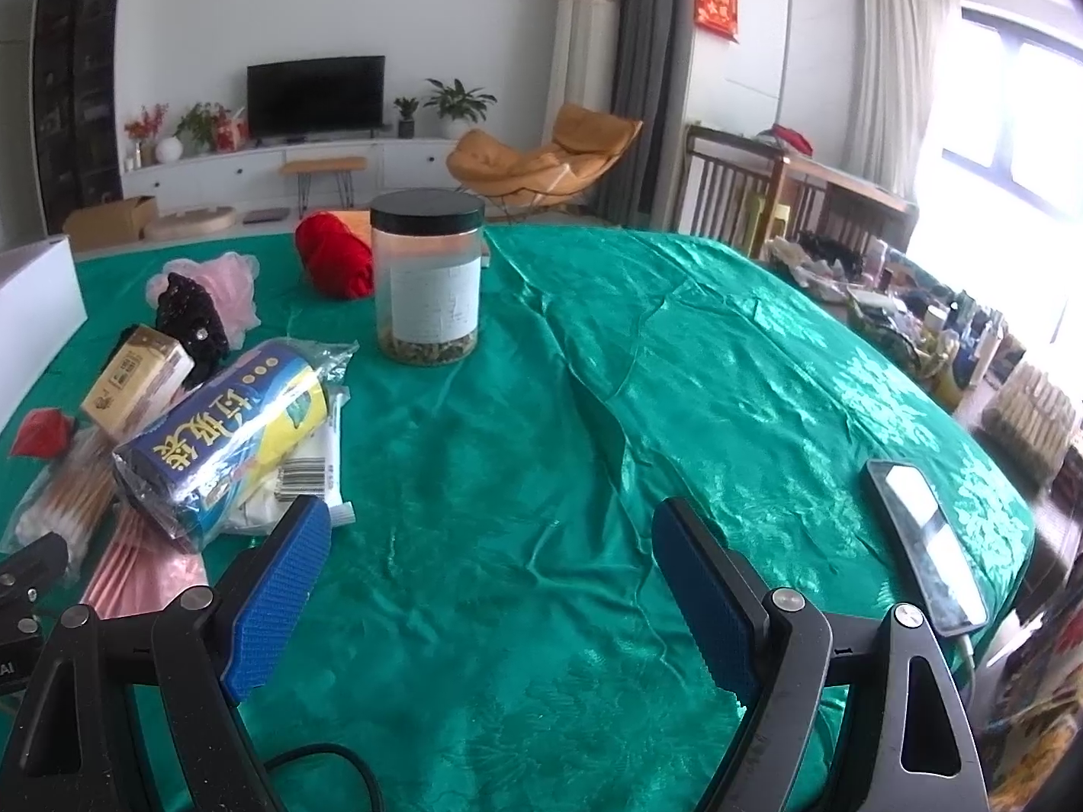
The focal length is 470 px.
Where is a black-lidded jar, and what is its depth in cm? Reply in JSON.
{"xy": [426, 274], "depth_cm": 32.2}
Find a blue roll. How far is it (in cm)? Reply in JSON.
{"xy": [226, 442], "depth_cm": 17.2}
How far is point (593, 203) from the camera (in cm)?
270.5
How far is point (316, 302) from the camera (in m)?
0.43
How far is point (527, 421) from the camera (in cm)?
30.7
